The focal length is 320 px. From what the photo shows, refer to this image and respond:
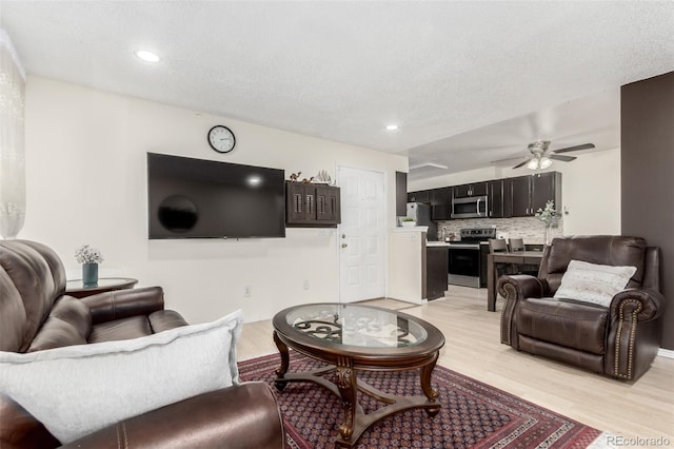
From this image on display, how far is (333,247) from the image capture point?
4535mm

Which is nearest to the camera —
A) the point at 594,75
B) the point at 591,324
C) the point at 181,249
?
the point at 591,324

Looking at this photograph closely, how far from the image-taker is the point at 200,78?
2721mm

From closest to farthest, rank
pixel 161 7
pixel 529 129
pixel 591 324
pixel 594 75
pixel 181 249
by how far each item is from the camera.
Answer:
pixel 161 7 → pixel 591 324 → pixel 594 75 → pixel 181 249 → pixel 529 129

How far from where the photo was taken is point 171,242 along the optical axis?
328 cm

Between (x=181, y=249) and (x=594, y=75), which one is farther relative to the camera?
(x=181, y=249)

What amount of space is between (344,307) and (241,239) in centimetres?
173

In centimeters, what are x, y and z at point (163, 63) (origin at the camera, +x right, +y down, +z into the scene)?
(-136, -126, 249)

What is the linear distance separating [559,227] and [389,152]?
357 cm

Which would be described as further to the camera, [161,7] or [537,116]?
[537,116]

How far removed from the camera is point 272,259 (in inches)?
156

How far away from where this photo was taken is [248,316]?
12.2 feet

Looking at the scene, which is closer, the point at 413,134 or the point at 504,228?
the point at 413,134

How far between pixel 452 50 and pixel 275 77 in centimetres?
142

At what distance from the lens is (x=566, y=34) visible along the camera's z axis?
7.00 ft

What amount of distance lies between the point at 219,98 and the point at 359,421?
2.98 m

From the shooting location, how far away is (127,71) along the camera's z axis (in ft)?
8.52

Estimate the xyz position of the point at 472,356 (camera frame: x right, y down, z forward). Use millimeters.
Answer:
(1147, 1120, 2697)

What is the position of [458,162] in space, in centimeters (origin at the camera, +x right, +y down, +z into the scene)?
(239, -121, 624)

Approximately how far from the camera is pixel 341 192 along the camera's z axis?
465cm

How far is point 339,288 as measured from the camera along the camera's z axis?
15.0 feet

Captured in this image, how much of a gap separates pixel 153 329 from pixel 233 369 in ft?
4.55

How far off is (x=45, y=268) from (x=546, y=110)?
446 centimetres
